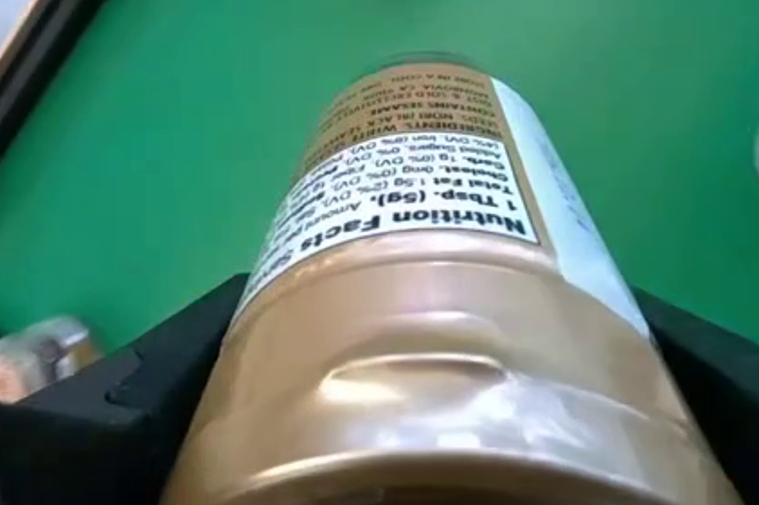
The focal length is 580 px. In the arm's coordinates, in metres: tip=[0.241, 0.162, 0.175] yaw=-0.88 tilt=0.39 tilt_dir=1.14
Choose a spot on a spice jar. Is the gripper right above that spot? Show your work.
Spice jar: at (419, 214)
Going straight down, the gripper lands at: (406, 302)
Error right in the picture ≈ 0.005 m
Error up in the picture ≈ 0.017 m
Picture right, in the arm's axes = (cos(yaw), sin(yaw)) = (cos(-0.88), sin(-0.88)) = (0.637, -0.771)
Picture up, in the arm's axes = (-sin(yaw), cos(yaw)) = (0.771, 0.637)
Move = error right × picture right + error up × picture up = 0.005 × (0.637, -0.771) + 0.017 × (0.771, 0.637) = (0.016, 0.007) m
New position = tip + move = (0.241, 0.162) + (0.016, 0.007) = (0.257, 0.169) m
Distance to move = √(0.016² + 0.007²) = 0.017 m
Lined up (within 0.02 m)? 0.017 < 0.02, so yes
